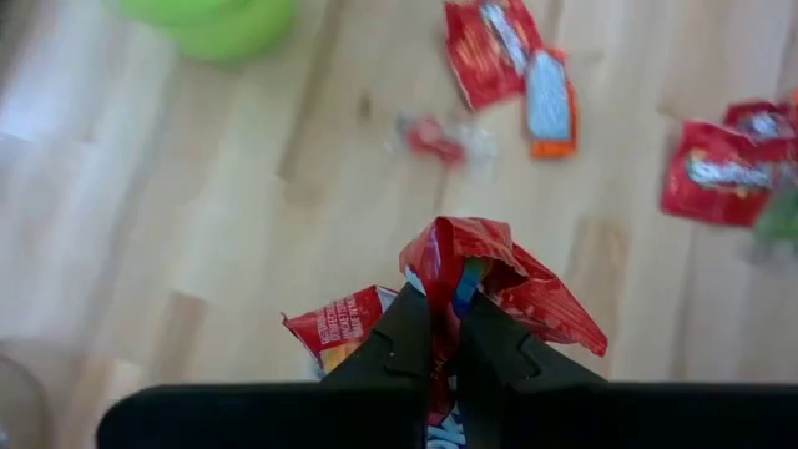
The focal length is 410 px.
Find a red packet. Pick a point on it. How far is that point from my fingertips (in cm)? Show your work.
Where the fingertips would meet: pixel (440, 299), depth ≈ 11.0 cm
Red packet: pixel (486, 61), depth ≈ 30.0 cm
Ahead = object depth - fingertip depth = 30.0 - 11.0 = 19.0 cm
Right of the fingertips ≈ 5.3 cm
Down from the fingertips ≈ -14.3 cm
Total distance = √(ahead² + right² + down²) = √(19.0² + 5.3² + (-14.3)²) = 24.4 cm
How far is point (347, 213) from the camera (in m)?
0.29
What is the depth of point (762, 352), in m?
0.29
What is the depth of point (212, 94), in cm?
29.6
